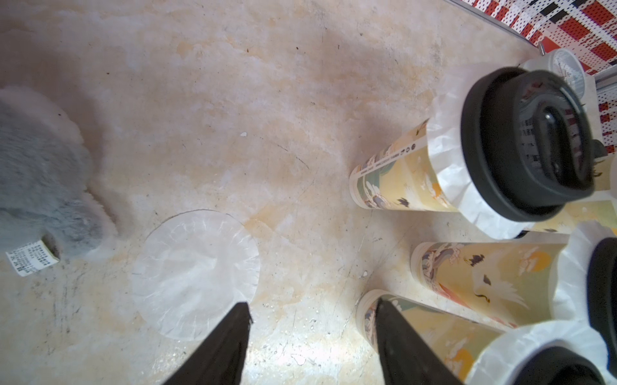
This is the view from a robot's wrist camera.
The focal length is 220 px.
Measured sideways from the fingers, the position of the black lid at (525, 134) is eleven centimetres to the right.
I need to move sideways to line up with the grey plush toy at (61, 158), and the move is nineteen centimetres to the left.
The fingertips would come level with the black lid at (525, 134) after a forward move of five centimetres.
